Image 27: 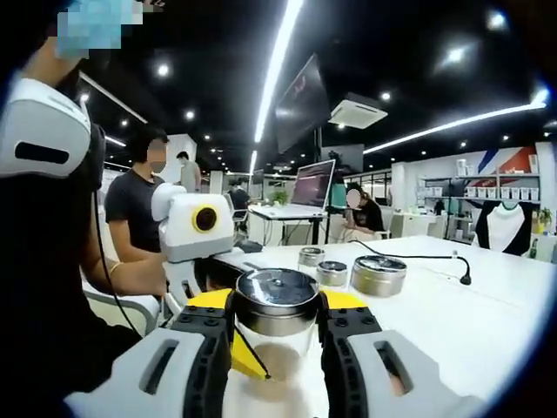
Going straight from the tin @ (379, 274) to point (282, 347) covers 0.1 meters.
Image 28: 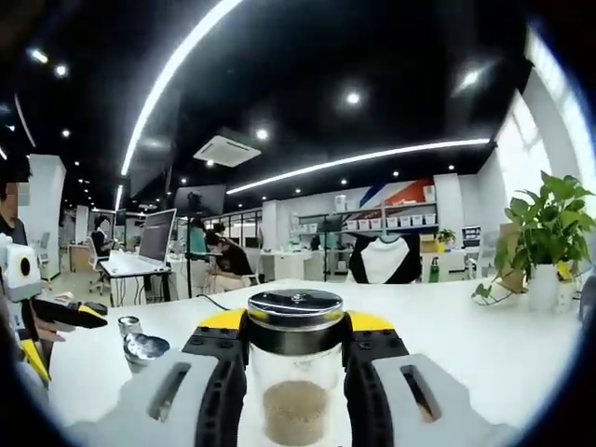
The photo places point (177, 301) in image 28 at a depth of 0.6 meters.
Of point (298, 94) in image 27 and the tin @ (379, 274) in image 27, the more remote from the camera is point (298, 94) in image 27.
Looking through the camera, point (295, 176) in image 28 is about 5.4 meters away.
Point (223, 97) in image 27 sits 2.9 meters from the camera.
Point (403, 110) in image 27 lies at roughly 2.6 meters from the camera.
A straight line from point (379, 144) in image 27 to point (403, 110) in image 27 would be 1.7 meters long.
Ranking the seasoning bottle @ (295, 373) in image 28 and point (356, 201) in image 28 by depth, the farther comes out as point (356, 201) in image 28.
